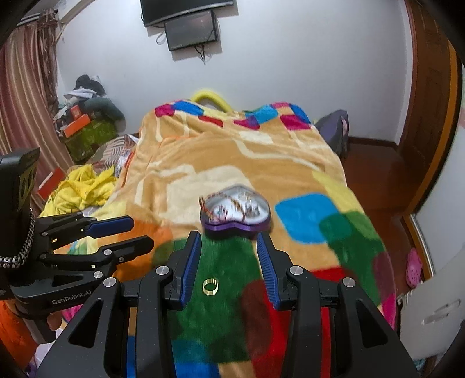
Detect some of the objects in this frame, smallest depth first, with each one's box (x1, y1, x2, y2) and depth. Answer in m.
- purple heart-shaped box: [200, 185, 271, 233], 0.272 m
- yellow cloth: [40, 164, 116, 217], 0.547 m
- dark gray backpack: [315, 110, 349, 158], 1.163 m

